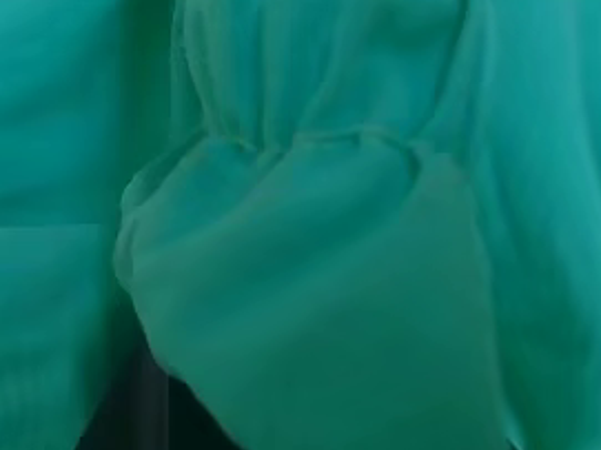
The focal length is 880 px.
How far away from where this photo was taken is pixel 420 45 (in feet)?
0.262

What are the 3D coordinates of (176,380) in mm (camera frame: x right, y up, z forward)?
(-10, -12, 68)

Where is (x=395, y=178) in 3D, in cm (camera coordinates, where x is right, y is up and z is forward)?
(0.7, 0.4, 7.0)

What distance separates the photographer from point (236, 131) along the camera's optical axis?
0.079 m

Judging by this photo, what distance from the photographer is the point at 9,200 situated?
0.348 feet

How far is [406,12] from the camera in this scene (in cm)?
8.0

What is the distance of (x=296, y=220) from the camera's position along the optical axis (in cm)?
6.9

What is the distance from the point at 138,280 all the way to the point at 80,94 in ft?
0.160

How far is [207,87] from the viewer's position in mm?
82

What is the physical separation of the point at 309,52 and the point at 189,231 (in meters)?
0.020

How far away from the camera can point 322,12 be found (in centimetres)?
7.9

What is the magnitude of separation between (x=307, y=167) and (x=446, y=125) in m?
0.014

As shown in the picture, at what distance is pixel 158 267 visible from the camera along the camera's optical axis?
0.234ft

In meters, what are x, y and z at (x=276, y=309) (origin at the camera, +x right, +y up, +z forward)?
(-0.002, -0.006, 0.066)

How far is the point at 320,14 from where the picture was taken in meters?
0.079

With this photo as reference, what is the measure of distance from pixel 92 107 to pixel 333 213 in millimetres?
56
